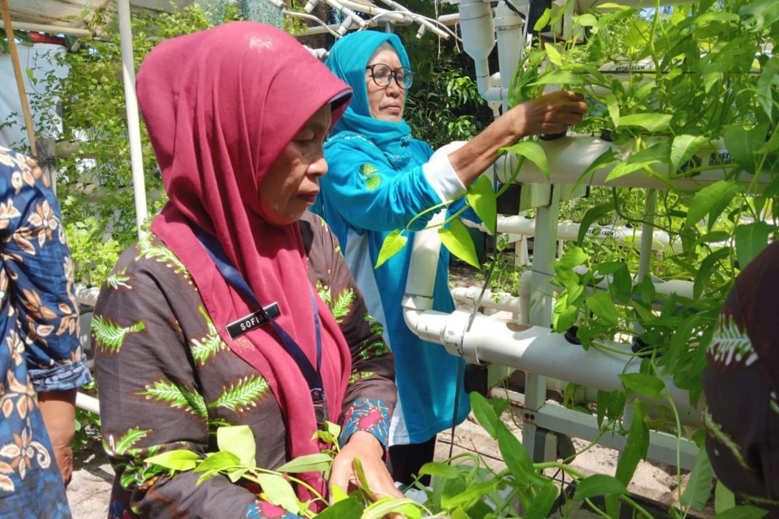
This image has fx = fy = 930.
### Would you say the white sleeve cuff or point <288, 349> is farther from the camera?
white sleeve cuff

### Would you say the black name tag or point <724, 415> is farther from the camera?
black name tag

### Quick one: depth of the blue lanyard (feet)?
5.1

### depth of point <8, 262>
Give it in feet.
5.7

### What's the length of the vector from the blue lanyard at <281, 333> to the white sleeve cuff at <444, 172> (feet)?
1.7

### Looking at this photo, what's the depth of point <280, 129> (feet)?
5.0

